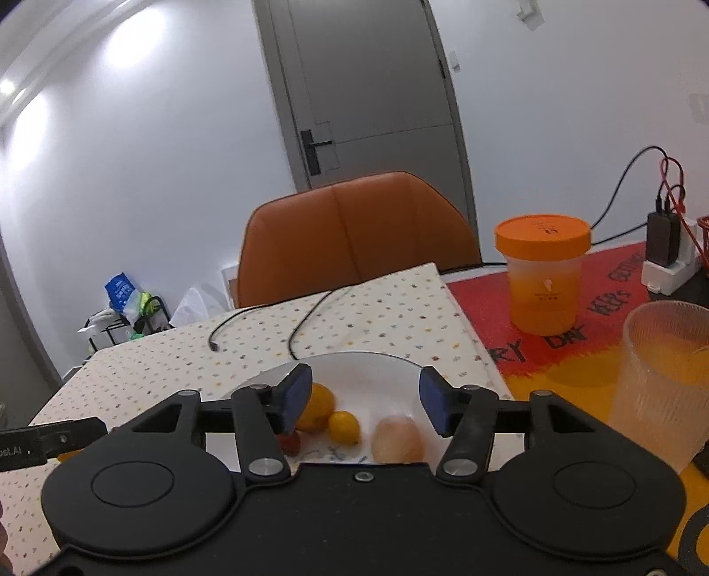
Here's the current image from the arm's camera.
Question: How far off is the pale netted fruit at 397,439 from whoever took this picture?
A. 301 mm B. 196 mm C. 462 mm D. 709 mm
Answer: B

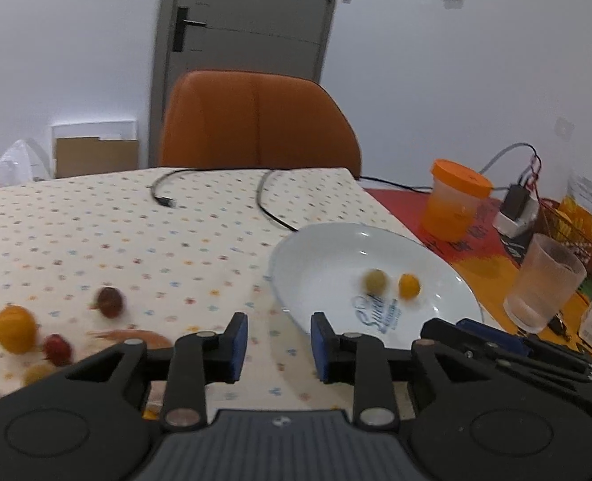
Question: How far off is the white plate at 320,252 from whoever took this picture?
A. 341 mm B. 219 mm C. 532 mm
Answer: A

